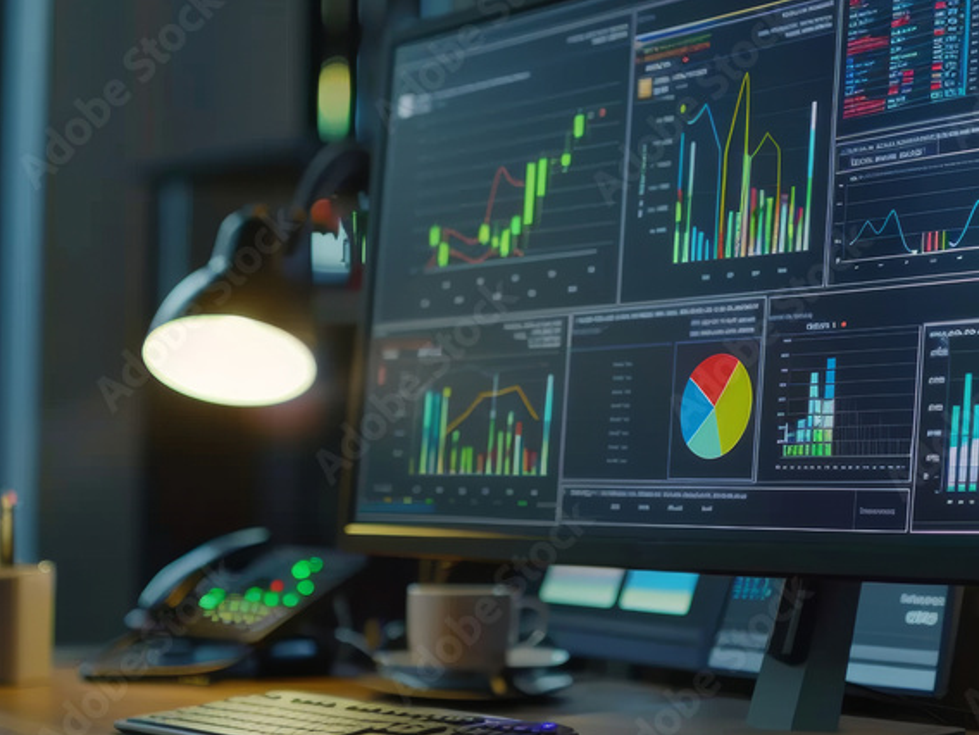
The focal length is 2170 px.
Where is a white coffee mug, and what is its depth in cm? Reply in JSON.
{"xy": [469, 625], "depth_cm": 168.1}
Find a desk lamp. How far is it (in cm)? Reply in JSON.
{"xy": [250, 301], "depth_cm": 180.9}
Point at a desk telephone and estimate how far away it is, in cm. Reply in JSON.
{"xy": [228, 611], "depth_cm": 186.7}
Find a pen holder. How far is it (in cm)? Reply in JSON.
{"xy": [6, 623], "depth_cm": 179.8}
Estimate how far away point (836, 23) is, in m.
1.493
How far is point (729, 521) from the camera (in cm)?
148.7
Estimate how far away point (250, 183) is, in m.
2.312
